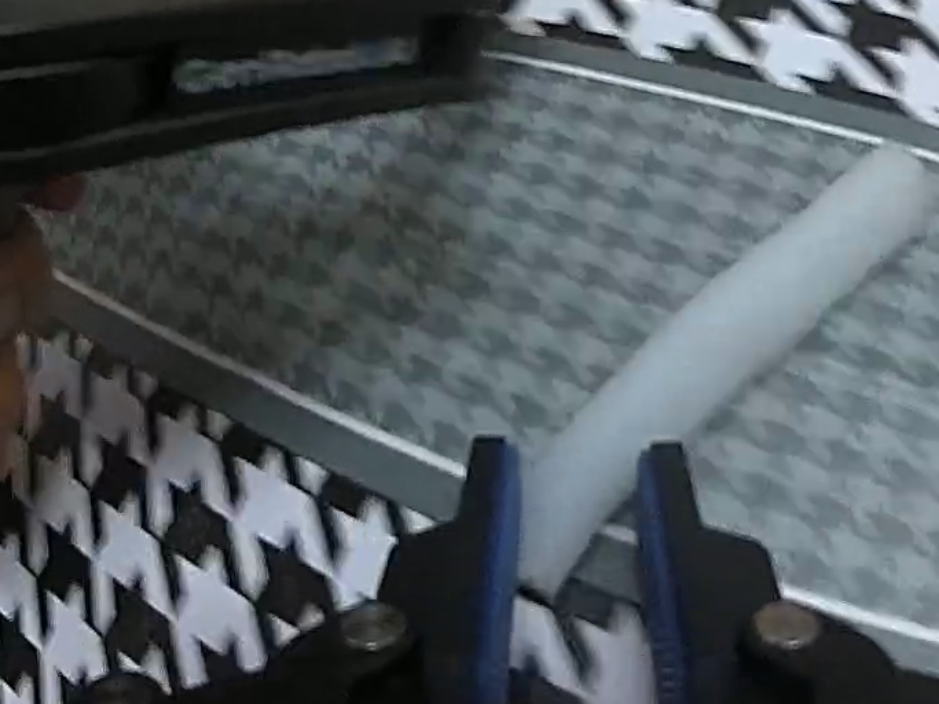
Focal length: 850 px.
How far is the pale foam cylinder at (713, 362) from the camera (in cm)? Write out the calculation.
True span ≈ 1.8 cm
Edge pixels: (670, 319), (741, 391)
Span in pixels = √((741 - 670)² + (391 - 319)²) = 101 px
Depth = focal length · true span / span in pixels = 850 · 1.8 / 101 = 15.1 cm
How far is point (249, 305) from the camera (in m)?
0.176
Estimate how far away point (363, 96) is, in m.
0.102
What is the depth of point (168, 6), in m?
0.082
